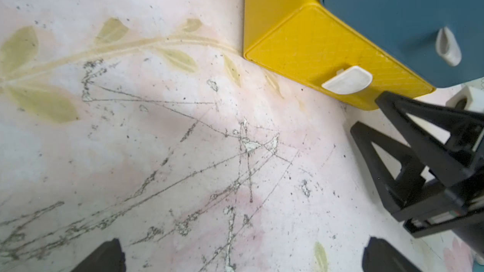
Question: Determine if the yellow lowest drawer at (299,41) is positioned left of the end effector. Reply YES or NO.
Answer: NO

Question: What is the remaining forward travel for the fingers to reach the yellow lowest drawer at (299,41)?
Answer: Roughly 0.125 m ahead of the tips.

